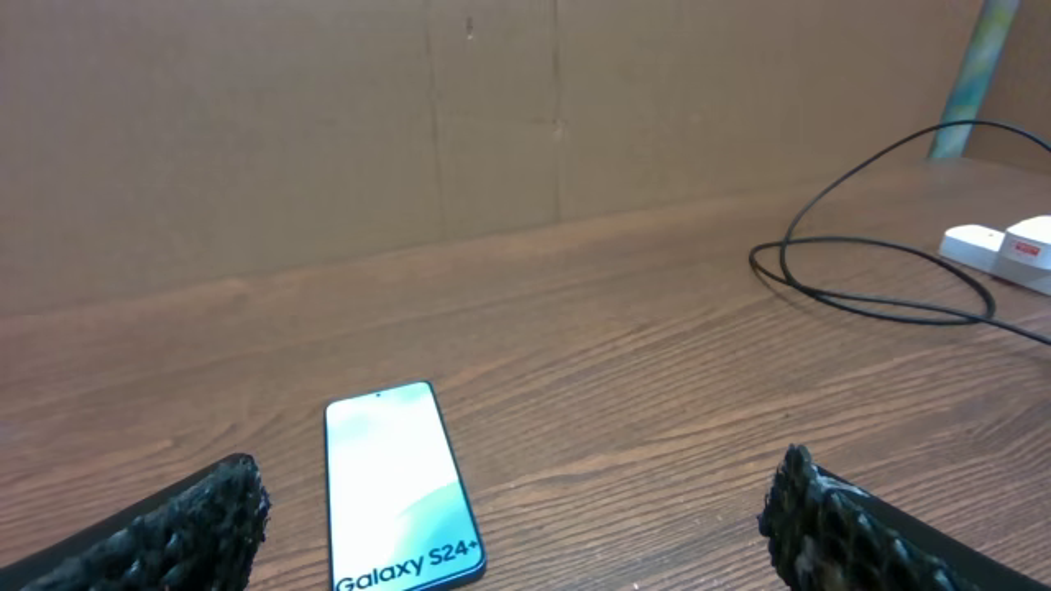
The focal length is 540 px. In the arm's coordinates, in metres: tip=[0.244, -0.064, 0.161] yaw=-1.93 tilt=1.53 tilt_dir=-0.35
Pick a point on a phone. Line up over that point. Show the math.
Phone: pixel (403, 527)
Where the gripper would land: below the picture
Gap right in the picture ≈ -0.067 m
Gap up in the picture ≈ 0.118 m
Picture right, in the arm's axes = (cos(yaw), sin(yaw)) = (cos(-1.93), sin(-1.93)) = (-0.352, -0.936)
Picture up, in the arm's axes = (-sin(yaw), cos(yaw)) = (0.936, -0.352)
Move = gap right × picture right + gap up × picture up = -0.067 × (-0.352, -0.936) + 0.118 × (0.936, -0.352) = (0.134, 0.021) m
New position = tip + move = (0.244, -0.064) + (0.134, 0.021) = (0.378, -0.043) m
Distance to move = √(0.134² + 0.021²) = 0.136 m
Lined up to begin with (within 0.02 m)? 0.136 ≥ 0.02, so no
